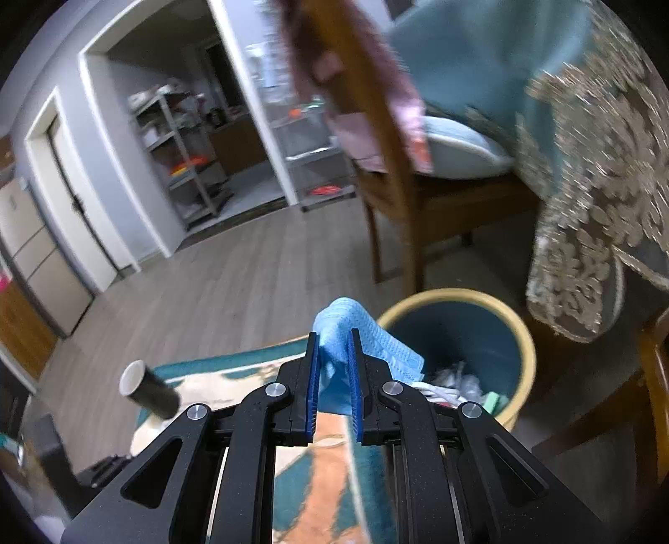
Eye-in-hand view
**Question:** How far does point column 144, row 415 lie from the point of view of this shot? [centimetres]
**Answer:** Somewhere near 39.7 centimetres.

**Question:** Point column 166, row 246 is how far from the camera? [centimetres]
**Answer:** It's about 174.4 centimetres away.

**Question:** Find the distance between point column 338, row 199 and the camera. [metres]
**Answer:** I'd estimate 1.512 metres.

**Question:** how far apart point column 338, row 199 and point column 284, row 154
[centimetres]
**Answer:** Around 42.5 centimetres.

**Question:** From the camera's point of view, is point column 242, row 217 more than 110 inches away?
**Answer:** no

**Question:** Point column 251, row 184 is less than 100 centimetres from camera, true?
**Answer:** no

